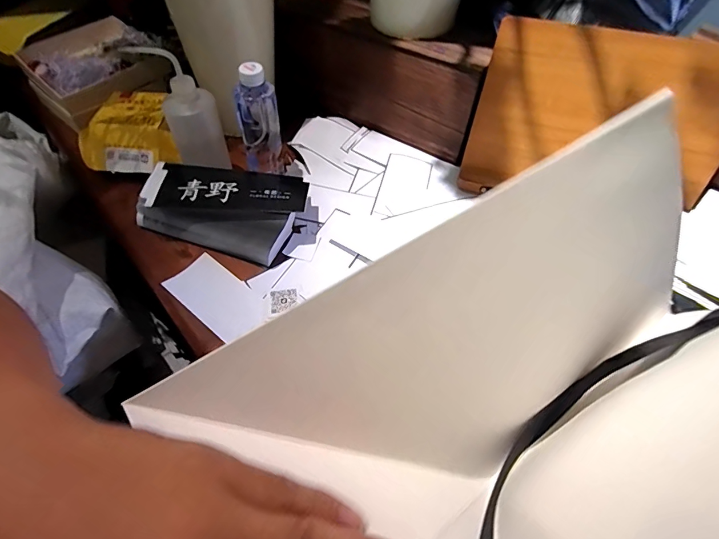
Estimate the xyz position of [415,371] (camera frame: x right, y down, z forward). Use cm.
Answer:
(2.7, 5.1, 21.1)

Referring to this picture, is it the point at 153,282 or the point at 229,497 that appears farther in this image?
the point at 153,282

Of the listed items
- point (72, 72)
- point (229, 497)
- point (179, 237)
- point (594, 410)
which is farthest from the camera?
point (72, 72)

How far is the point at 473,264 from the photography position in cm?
19.4

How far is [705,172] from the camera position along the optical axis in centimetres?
59.0

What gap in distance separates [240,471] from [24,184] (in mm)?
520

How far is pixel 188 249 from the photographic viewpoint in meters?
0.58

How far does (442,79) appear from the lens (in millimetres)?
611

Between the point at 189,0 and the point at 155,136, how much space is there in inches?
7.57

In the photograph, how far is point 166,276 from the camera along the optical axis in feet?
1.79

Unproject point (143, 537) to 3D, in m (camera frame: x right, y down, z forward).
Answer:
(-0.070, 0.087, 0.132)

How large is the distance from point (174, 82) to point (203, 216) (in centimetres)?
17.7

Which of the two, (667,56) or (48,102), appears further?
(48,102)

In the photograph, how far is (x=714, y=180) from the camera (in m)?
0.60

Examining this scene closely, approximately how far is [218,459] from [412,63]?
2.001ft

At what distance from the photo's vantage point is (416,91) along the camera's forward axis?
0.65 meters

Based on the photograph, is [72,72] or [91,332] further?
[72,72]

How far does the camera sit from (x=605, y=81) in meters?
0.56

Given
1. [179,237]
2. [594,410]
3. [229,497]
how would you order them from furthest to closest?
[179,237], [594,410], [229,497]

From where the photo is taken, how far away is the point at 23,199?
472 mm

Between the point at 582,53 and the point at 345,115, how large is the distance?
0.37 meters

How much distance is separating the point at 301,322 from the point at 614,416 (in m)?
0.16

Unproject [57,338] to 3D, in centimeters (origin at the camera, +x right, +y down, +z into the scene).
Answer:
(-35.8, 8.1, 47.7)
